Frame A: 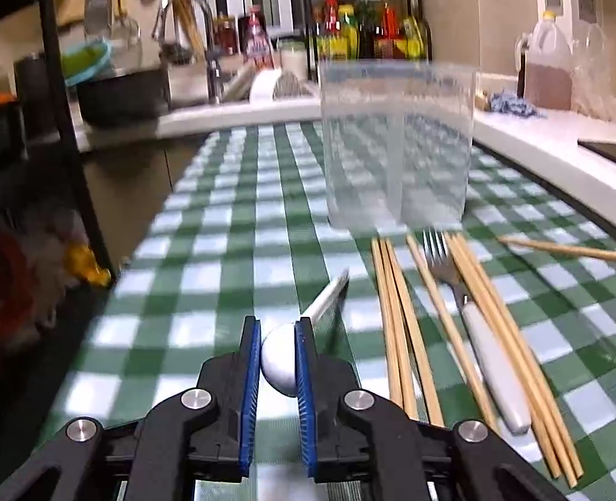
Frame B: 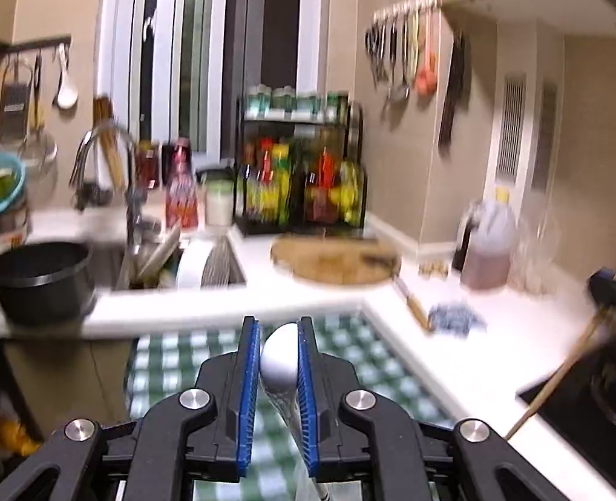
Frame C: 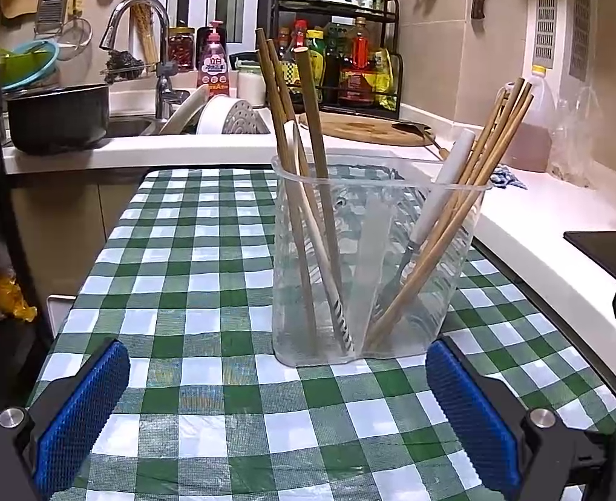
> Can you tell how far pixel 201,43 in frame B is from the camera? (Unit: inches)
43
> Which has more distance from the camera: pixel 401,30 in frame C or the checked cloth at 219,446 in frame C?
pixel 401,30 in frame C
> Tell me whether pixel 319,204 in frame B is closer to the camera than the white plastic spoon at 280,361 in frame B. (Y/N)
N
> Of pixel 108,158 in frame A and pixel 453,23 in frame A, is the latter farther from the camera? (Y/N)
Y
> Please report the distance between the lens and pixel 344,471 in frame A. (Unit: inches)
3
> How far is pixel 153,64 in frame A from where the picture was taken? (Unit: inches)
45
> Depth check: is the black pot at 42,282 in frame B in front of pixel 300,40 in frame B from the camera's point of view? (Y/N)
Y
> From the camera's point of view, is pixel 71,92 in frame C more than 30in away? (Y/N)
N
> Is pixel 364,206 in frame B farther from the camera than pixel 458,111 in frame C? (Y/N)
Y
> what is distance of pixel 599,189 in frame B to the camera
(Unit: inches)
29
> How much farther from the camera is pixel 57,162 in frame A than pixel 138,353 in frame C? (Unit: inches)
16
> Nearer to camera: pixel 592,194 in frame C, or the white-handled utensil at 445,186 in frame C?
white-handled utensil at 445,186 in frame C
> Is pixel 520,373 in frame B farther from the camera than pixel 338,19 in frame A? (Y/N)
N
